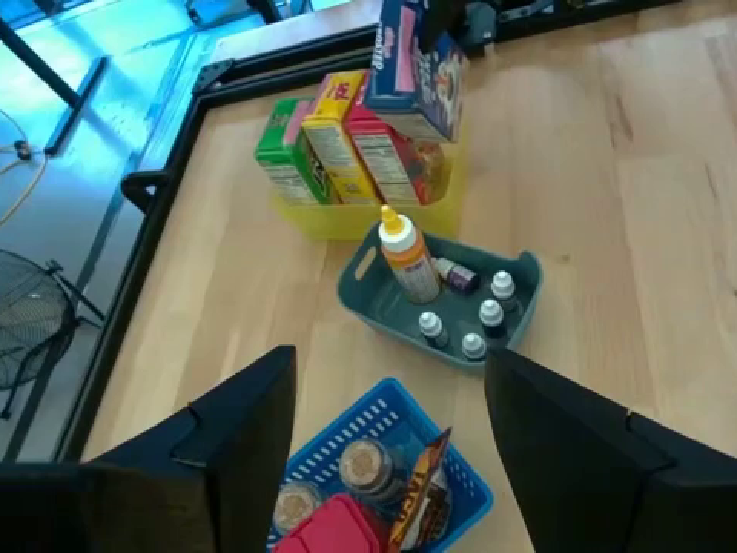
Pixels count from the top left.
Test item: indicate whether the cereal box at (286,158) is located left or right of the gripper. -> left
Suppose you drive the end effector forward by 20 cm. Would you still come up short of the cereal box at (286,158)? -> yes
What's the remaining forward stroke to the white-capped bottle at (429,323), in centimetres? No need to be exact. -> about 27 cm
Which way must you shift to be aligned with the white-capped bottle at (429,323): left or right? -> right
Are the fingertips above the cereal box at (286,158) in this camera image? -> no
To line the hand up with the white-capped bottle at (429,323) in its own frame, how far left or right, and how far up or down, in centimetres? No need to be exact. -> right: 6 cm; down: 11 cm
